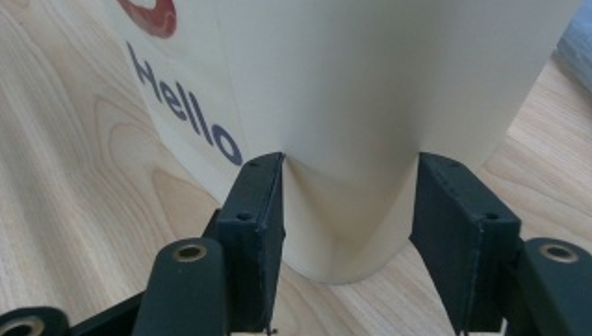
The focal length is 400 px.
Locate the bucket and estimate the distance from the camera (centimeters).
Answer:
[370, 49], 6.9 centimeters

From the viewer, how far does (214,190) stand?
0.579 ft

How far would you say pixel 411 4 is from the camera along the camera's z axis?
0.07m

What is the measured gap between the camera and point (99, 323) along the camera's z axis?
63mm

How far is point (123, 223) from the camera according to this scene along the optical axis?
0.17 meters

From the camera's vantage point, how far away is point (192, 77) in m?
0.11

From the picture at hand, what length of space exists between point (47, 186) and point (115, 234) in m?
0.05

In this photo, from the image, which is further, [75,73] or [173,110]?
[75,73]

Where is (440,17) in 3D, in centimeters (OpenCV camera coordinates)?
(2.6, -2.6, 6.9)

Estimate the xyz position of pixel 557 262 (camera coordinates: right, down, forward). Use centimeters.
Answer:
(4.3, 1.5, 6.4)

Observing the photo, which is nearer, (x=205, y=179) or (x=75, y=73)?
(x=205, y=179)

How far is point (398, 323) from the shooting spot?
0.467 ft

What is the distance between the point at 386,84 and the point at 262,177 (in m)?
0.03

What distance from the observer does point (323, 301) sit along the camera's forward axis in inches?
5.86

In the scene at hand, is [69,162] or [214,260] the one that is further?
[69,162]

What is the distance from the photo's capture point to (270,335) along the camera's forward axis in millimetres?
143

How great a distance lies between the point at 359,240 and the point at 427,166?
4.4cm
